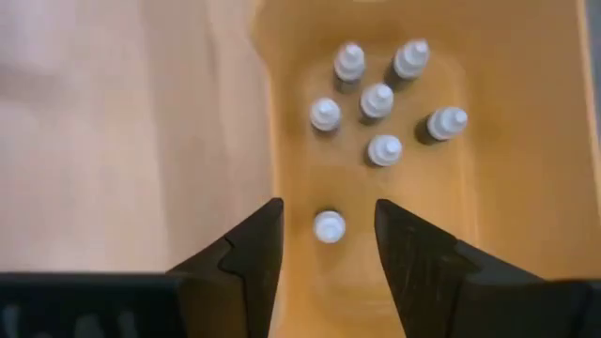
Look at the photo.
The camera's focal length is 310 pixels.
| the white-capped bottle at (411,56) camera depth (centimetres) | 16.4 |
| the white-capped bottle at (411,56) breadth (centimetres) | 1.7 |
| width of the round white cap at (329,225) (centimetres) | 1.7 |
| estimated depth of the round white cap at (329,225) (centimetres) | 16.3 |
